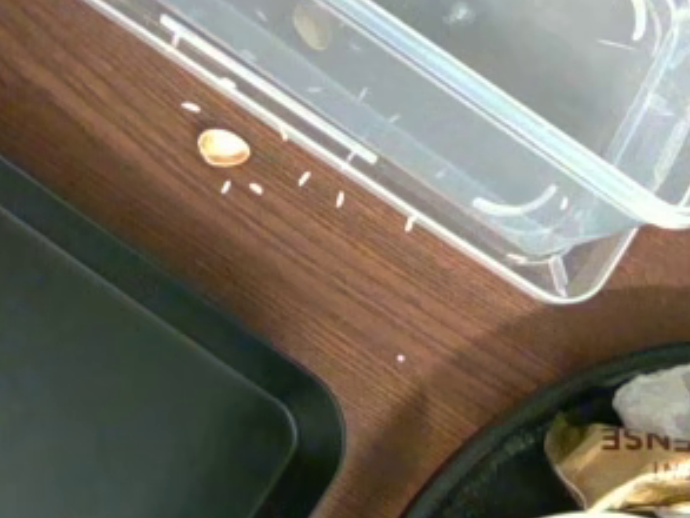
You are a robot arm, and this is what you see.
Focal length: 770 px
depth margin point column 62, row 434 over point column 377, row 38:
4.8 cm.
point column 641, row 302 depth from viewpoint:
33.6 cm.
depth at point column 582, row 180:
22.7 cm.
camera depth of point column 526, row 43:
35.1 cm.
